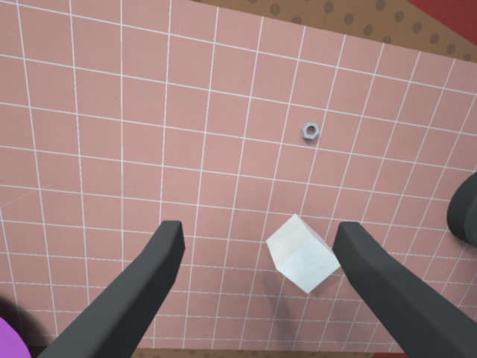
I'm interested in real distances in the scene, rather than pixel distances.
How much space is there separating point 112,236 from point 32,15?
176mm

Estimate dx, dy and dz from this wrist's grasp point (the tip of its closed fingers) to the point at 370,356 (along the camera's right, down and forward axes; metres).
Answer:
(0.167, 0.211, 0.182)

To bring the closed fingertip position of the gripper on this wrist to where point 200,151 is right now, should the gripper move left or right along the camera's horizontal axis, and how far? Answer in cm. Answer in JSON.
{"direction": "left", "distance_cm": 4.2}

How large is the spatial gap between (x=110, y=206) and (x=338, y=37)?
238 mm

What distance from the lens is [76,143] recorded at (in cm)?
17.0

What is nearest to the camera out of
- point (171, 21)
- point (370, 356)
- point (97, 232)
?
point (171, 21)

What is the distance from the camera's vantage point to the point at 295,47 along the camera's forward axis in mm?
163

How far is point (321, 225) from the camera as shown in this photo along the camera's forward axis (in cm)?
21.1

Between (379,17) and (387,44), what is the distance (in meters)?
0.02

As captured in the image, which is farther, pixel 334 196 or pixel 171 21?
pixel 334 196

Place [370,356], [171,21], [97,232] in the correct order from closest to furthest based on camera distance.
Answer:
1. [171,21]
2. [97,232]
3. [370,356]

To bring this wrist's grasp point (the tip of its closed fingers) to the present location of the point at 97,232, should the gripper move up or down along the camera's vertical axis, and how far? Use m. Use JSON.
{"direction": "down", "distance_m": 0.024}

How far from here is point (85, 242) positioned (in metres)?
0.20

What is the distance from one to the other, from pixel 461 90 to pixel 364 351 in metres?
0.32

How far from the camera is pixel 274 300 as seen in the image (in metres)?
0.23

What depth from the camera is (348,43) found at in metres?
0.17

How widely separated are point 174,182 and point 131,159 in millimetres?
40

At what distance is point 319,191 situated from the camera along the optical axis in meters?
0.20

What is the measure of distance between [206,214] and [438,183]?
0.23m

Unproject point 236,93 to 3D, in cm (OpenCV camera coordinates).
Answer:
(-0.2, -6.9, 16.9)

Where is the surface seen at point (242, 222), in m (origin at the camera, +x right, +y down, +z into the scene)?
(0.004, 0.043, 0.203)

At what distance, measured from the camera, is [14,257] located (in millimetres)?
193

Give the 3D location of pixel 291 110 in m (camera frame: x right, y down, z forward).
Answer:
(0.045, -0.058, 0.176)

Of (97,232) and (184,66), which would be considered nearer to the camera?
(184,66)

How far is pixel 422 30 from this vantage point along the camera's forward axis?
169mm

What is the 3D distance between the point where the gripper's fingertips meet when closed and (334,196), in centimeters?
13.6

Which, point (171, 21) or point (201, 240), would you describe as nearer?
point (171, 21)
